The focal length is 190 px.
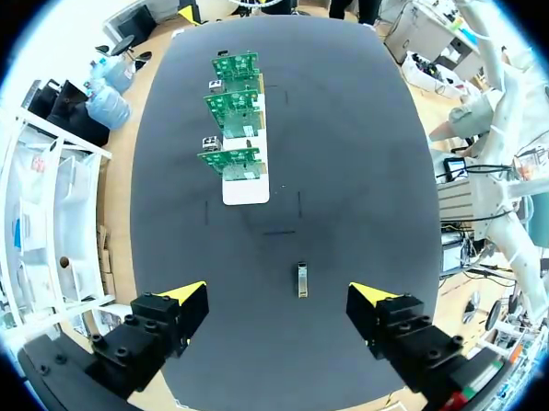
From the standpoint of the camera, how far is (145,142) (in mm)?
347

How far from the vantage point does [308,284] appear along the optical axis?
308mm

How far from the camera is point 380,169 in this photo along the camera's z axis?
335 millimetres

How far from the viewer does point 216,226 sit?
0.324 metres

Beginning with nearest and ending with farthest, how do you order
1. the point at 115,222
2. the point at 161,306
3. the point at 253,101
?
the point at 161,306
the point at 253,101
the point at 115,222

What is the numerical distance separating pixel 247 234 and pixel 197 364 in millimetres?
311

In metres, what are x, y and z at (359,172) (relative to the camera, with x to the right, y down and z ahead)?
(0.159, -0.063, 0.335)

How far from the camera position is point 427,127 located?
44.34 inches

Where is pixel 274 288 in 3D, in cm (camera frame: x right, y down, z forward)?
(0.1, 14.0, 30.8)

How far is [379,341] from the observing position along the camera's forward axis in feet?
0.192

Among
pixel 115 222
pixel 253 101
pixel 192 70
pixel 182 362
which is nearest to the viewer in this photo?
pixel 253 101

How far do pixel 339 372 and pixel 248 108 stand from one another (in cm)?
50.8

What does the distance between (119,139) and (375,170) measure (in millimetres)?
1776

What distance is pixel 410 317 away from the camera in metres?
0.058

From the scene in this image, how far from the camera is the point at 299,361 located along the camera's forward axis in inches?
11.12

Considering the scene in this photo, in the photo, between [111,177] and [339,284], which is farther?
[111,177]

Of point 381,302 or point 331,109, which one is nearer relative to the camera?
point 381,302

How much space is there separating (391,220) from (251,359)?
382 millimetres

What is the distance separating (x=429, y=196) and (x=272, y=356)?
468 millimetres

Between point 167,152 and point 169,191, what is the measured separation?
0.085 metres

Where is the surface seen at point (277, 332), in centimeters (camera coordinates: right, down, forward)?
(0.5, 22.8, 29.4)

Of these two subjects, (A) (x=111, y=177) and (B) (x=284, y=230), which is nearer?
(B) (x=284, y=230)

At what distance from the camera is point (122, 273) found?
1039 mm
